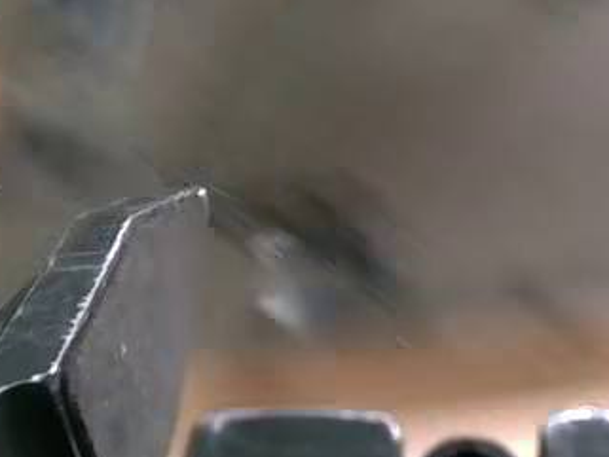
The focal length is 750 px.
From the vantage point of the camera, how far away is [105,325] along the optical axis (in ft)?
0.235

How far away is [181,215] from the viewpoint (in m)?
0.101

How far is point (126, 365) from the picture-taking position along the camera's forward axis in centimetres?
7.6

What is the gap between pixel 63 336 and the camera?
6.6 centimetres

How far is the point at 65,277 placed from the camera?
0.075m

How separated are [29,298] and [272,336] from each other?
0.152 meters

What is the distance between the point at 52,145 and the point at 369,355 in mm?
139

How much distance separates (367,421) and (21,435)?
0.029 metres

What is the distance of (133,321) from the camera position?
79mm

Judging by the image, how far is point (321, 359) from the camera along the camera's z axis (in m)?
0.216

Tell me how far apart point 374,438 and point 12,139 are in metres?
0.258

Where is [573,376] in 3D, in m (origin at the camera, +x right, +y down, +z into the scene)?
(0.077, 0.042, 0.208)

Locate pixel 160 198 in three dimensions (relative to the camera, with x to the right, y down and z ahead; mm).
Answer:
(-18, -4, 100)

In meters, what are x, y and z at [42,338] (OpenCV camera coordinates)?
(-0.022, 0.009, 0.066)

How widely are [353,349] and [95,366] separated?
154 millimetres

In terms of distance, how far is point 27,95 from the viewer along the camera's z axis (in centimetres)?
29.4

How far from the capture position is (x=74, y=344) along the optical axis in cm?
6.6
